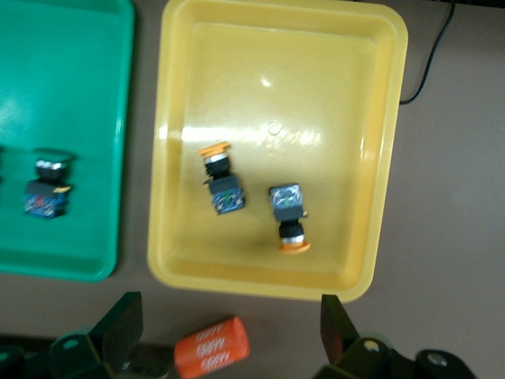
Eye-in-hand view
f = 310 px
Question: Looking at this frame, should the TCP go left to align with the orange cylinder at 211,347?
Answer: Yes

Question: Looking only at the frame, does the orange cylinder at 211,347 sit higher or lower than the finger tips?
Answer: Lower

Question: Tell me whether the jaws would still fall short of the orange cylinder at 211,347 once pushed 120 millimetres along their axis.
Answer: Yes

